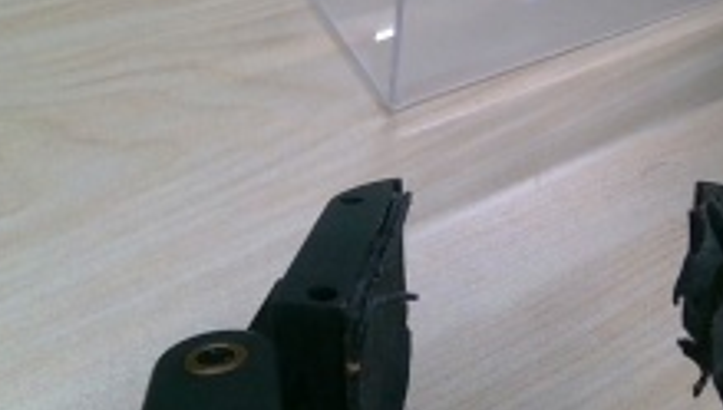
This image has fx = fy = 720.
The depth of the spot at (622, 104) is 18.9 cm.
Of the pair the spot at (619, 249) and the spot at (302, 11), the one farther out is the spot at (302, 11).
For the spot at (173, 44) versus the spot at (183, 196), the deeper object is the spot at (173, 44).
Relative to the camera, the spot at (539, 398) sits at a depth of 14.2 cm.
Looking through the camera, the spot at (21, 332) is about 15.1 cm away.
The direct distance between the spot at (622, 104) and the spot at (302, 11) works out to 9.3 cm.
